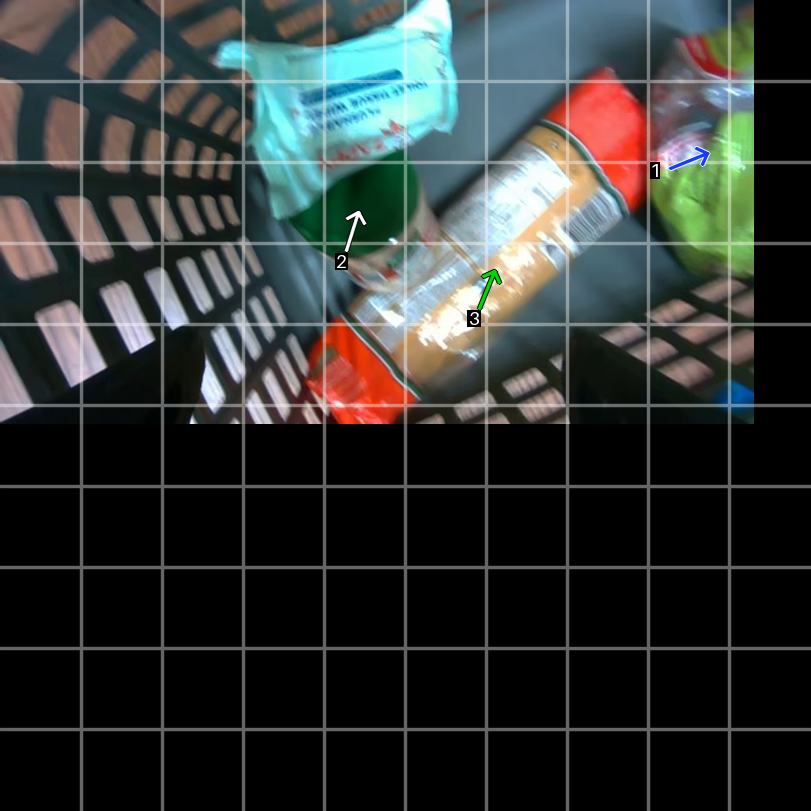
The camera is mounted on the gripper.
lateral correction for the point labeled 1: Right.
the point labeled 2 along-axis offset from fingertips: 8.7 centimeters.
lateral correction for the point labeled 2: Left 0.8 centimeters.
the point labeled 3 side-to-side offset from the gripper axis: Right 7.4 centimeters.
